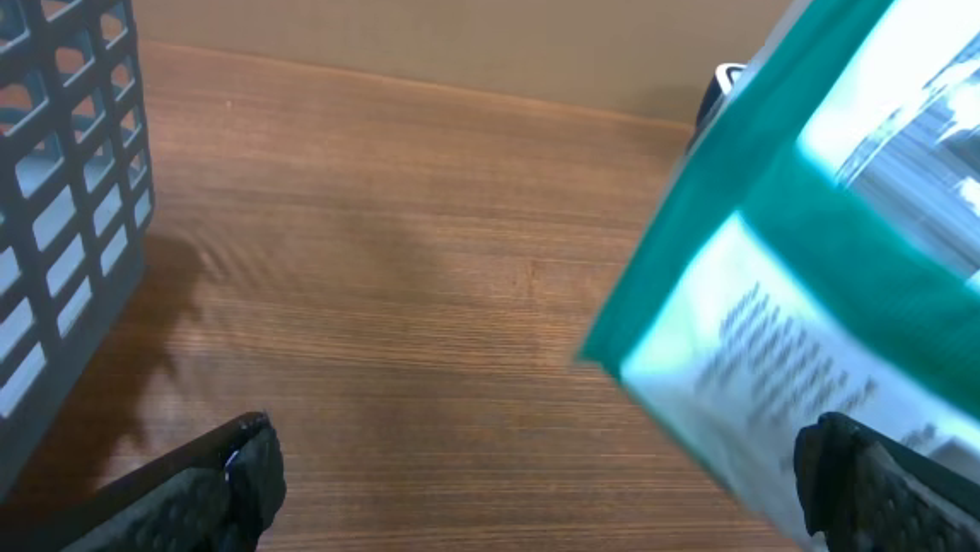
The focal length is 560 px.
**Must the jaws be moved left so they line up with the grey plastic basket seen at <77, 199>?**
yes

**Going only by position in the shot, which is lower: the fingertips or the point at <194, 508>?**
the point at <194, 508>

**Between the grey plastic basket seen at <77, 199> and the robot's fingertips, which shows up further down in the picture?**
the robot's fingertips

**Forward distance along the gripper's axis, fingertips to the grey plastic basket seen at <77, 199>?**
14.3 centimetres

